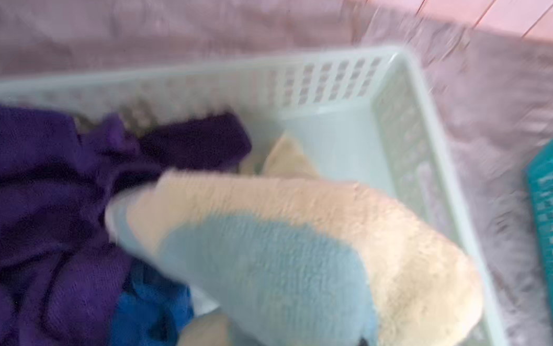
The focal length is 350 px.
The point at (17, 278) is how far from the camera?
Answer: Roughly 0.226 meters.
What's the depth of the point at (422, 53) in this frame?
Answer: 0.371 meters or so.
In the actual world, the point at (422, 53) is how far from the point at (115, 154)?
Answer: 0.312 meters
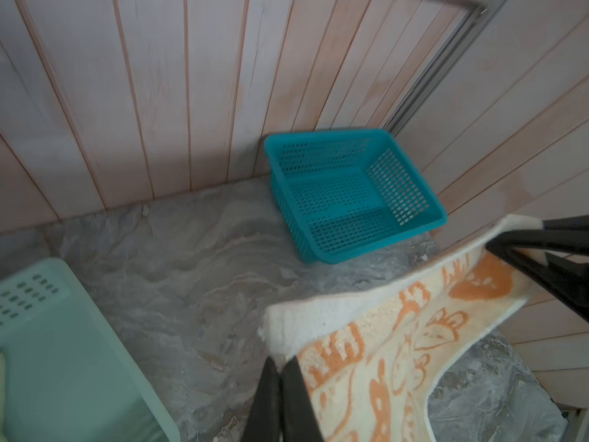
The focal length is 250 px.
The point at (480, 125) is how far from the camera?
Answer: Roughly 0.583 meters.
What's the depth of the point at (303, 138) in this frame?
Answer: 0.511 meters or so.
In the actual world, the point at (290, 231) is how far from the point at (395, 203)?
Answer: 0.296 meters
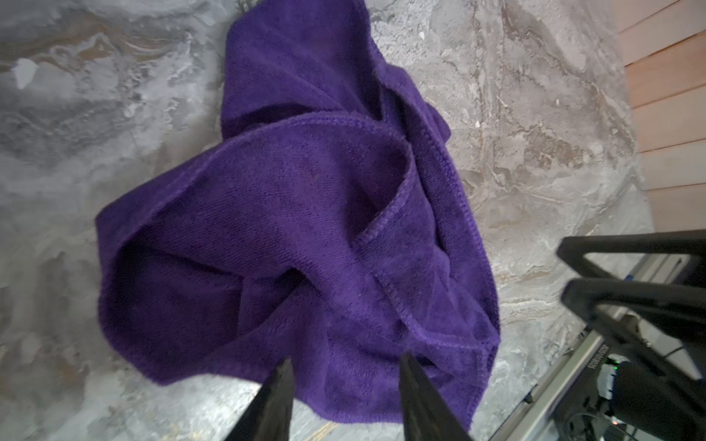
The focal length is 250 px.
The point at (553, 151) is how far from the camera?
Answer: Roughly 0.278 meters.
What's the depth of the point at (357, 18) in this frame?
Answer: 0.157 meters or so.
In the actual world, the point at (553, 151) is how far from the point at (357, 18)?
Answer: 0.261 meters
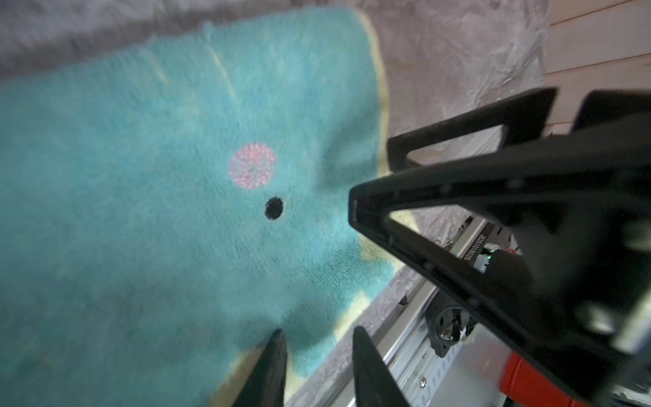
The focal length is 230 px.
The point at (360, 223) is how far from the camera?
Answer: Roughly 0.090 meters.
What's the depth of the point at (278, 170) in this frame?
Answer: 0.094 meters or so.
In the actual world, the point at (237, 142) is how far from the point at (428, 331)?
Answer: 0.244 meters
